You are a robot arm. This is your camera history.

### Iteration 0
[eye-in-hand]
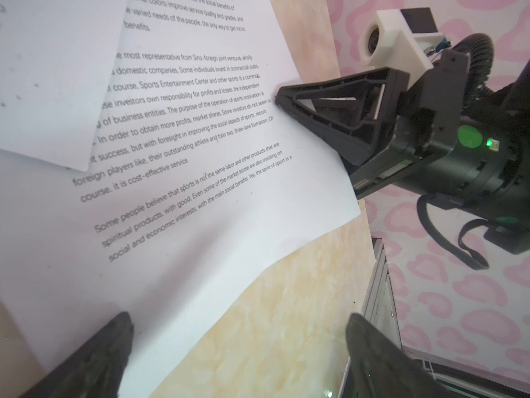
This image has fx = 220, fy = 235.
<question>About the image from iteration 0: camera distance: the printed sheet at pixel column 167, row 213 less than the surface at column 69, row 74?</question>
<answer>Nope.</answer>

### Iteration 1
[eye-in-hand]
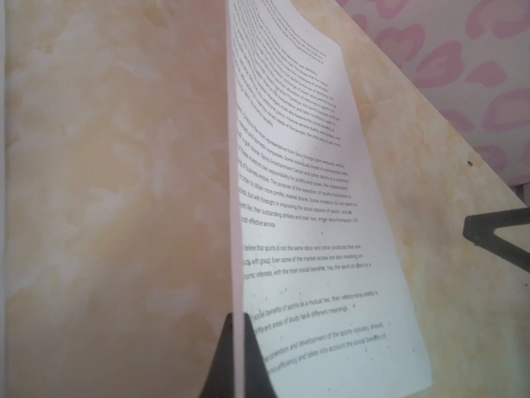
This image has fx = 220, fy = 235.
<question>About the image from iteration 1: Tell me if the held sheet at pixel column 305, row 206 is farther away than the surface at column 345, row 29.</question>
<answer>Nope.</answer>

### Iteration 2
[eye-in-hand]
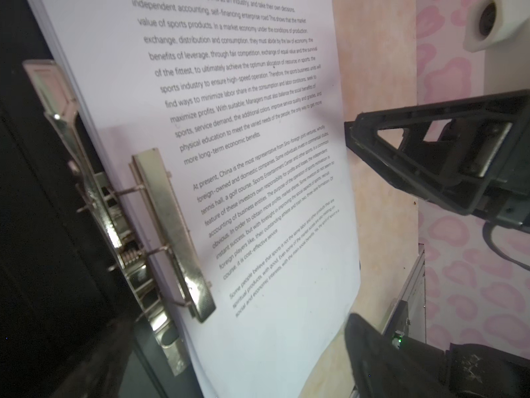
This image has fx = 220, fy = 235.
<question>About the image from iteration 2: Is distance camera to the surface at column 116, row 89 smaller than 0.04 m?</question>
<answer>Nope.</answer>

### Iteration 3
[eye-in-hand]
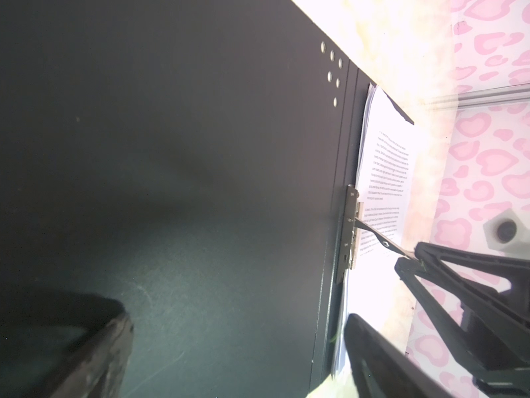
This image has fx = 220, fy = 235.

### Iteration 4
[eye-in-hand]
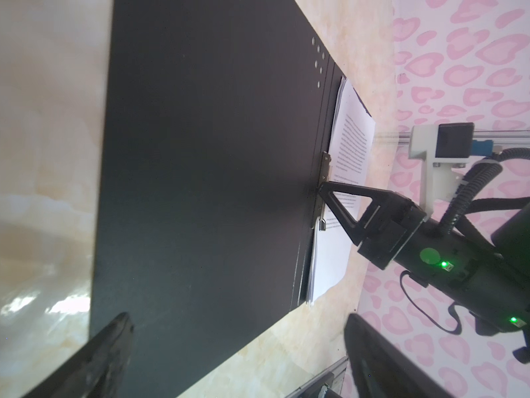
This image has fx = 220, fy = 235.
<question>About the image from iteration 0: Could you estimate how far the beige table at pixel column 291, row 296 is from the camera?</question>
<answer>It's roughly 0.188 m from the lens.</answer>
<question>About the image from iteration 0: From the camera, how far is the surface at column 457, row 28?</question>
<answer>About 0.318 m.</answer>
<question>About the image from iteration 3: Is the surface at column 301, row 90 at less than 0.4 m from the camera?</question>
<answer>Yep.</answer>
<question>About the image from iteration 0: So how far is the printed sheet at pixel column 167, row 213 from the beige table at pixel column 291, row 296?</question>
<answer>roughly 0.129 m</answer>
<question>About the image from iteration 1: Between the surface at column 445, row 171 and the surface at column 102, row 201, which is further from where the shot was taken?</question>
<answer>Probably the surface at column 445, row 171.</answer>
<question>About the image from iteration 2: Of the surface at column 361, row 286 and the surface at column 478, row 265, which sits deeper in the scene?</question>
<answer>The surface at column 478, row 265 is the more distant one.</answer>
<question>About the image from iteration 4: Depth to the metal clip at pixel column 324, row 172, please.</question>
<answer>0.316 m from the camera.</answer>
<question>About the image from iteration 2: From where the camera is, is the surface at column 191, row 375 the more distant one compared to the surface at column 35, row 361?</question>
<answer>Yep.</answer>
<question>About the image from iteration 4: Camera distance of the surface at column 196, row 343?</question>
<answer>The surface at column 196, row 343 sits about 0.165 m away.</answer>
